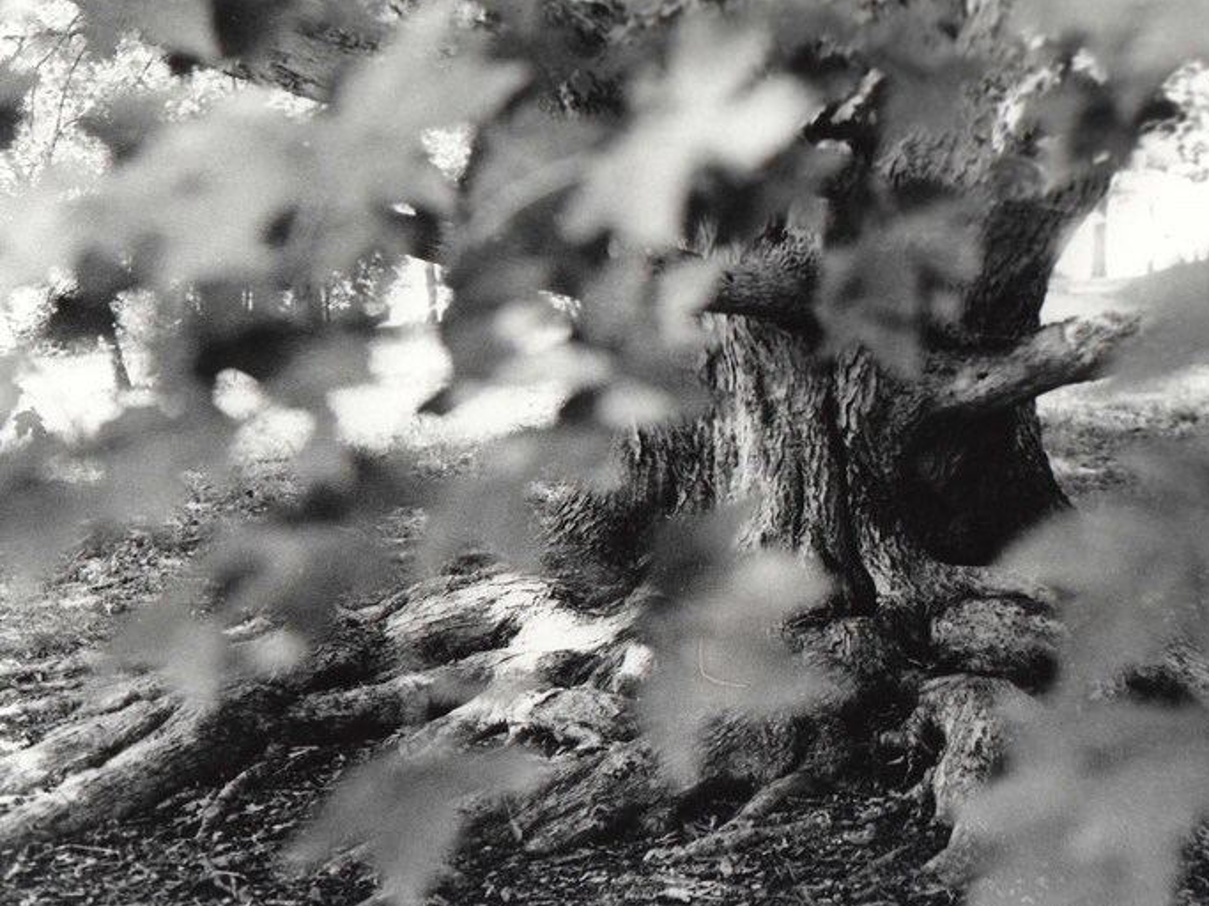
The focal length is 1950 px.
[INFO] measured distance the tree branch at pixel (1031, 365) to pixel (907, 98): 2.1 m
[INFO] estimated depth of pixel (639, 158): 1.8 m
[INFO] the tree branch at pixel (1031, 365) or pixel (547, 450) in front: pixel (547, 450)
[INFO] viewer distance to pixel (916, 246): 2.1 m
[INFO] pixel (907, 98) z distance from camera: 1.9 m
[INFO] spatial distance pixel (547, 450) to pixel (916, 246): 0.4 m
